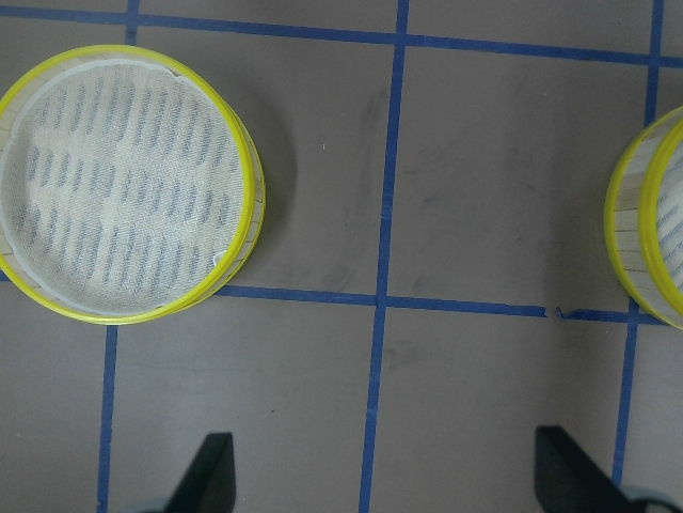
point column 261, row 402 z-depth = 45.7 centimeters.
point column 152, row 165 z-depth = 41.7 centimeters.
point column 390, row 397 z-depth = 45.9 centimeters.
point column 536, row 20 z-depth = 44.6 centimeters.
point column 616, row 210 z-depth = 43.8 centimeters.
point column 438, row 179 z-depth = 45.1 centimeters.
